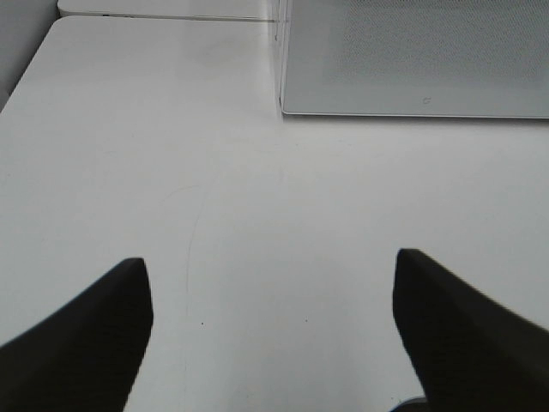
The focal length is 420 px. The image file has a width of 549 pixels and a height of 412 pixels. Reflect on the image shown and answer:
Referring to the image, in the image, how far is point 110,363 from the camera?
94mm

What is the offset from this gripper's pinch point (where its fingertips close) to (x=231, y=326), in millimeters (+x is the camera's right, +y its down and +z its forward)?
(-36, 87, 241)

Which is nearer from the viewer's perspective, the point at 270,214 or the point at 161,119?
the point at 270,214

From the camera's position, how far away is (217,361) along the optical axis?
34.3 centimetres

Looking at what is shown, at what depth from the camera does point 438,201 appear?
46.1 cm

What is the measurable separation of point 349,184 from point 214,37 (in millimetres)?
355

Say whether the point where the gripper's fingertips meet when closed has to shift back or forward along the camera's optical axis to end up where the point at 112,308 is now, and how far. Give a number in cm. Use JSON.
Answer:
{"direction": "back", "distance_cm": 2.6}

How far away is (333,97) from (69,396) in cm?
46.1

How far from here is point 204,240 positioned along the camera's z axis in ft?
1.38

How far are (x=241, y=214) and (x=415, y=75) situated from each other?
0.25 m

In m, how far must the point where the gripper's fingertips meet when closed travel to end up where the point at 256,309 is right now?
0.26

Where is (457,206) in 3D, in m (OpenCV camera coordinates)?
(0.198, 0.021, 0.458)

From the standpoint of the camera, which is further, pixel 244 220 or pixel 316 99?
pixel 316 99

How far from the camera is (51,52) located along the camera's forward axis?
0.63 meters

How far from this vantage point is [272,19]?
70.9 centimetres

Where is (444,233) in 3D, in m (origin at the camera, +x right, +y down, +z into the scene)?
(0.175, 0.047, 0.434)

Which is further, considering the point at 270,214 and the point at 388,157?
the point at 388,157

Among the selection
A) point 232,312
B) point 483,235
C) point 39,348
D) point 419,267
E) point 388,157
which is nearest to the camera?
point 39,348

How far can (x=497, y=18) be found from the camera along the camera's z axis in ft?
1.41

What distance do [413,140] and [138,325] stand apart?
47.3 centimetres

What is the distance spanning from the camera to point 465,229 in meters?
0.44

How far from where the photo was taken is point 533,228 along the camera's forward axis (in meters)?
0.44

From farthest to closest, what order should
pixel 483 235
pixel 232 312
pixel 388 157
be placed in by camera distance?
pixel 388 157, pixel 483 235, pixel 232 312

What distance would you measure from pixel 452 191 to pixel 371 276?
150 mm

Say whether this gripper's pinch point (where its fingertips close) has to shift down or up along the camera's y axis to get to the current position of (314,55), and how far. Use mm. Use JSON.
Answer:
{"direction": "up", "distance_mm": 173}

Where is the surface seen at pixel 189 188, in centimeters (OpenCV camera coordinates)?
(-9.2, 0.1, 46.3)

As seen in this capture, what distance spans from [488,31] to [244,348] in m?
0.39
